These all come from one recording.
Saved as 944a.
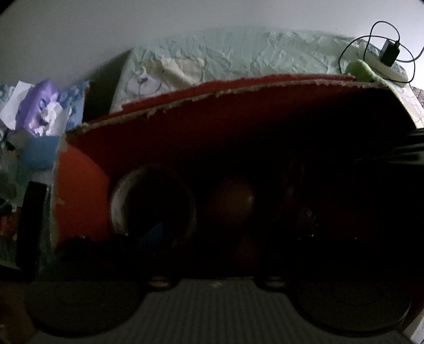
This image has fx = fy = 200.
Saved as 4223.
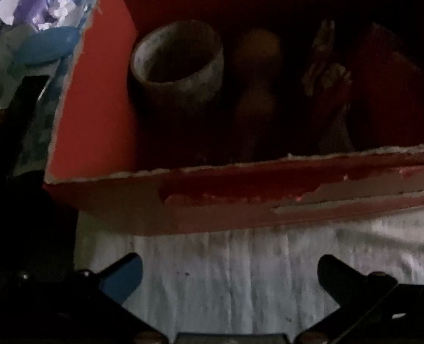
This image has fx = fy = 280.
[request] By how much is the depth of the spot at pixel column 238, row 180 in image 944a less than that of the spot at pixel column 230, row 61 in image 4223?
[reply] 5 cm.
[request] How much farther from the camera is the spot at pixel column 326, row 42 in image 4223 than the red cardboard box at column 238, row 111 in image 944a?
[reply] 7 cm.
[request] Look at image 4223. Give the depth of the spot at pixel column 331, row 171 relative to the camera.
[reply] 10 cm.
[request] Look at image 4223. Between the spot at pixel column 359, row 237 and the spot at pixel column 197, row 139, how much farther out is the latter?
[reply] 4 cm.
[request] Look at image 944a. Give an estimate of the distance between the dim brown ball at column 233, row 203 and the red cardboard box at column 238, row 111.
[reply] 7 cm.
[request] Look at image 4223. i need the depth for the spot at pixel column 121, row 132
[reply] 20 cm.
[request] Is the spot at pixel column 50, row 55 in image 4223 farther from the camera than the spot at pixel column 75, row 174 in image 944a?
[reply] Yes.
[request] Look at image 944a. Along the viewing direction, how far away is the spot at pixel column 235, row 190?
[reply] 16 cm.
